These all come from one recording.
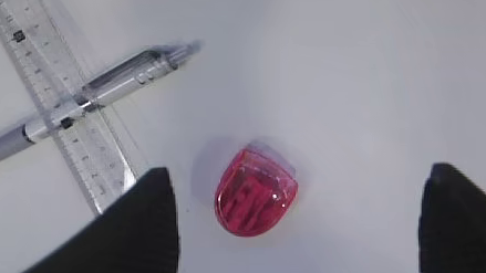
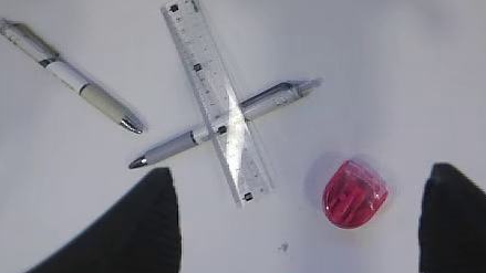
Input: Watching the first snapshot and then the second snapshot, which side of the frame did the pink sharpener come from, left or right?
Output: left
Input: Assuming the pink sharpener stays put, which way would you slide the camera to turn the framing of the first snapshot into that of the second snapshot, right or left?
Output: left
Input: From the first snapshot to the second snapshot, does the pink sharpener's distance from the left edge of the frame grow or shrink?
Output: grow
